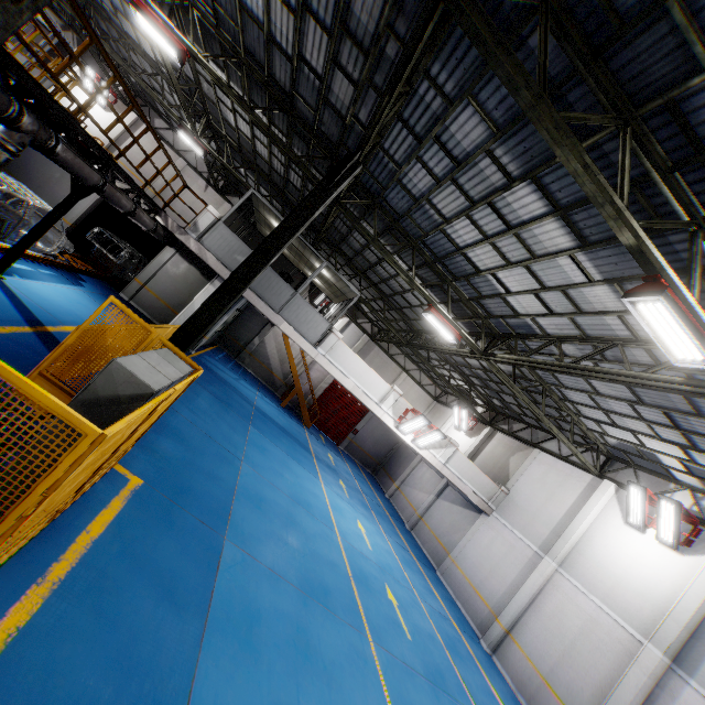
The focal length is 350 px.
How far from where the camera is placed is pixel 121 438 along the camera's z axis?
4121 millimetres

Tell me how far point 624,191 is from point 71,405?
25.2 feet

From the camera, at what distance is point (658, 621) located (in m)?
10.4

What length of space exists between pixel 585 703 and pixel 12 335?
1775cm

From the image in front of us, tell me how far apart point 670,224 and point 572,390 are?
8764 millimetres

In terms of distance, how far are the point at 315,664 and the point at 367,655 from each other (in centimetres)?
188

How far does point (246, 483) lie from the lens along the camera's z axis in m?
9.76

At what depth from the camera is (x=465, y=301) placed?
1279cm

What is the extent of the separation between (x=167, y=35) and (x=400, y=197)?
26.1 feet

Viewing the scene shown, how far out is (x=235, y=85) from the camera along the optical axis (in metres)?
12.6

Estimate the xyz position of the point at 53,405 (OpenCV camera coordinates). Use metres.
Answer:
(-2.21, 0.39, 2.60)

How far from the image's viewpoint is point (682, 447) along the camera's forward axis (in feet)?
34.4

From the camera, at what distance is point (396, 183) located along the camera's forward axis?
1027cm

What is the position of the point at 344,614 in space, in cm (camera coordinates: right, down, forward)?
(-18, 585, 788)

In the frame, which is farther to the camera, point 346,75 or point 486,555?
point 486,555

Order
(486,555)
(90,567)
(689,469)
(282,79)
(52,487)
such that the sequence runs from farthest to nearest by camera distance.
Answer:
(486,555) > (689,469) > (282,79) > (90,567) > (52,487)

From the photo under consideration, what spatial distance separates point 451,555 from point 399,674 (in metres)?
11.1

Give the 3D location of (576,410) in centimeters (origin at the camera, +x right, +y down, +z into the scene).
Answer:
(872, 225, 1372)

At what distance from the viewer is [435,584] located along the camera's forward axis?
1557 cm

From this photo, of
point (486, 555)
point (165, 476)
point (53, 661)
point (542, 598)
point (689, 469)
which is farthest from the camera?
point (486, 555)

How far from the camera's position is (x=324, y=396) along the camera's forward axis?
27547mm

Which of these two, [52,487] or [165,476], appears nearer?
[52,487]

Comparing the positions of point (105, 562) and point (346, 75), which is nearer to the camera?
point (105, 562)
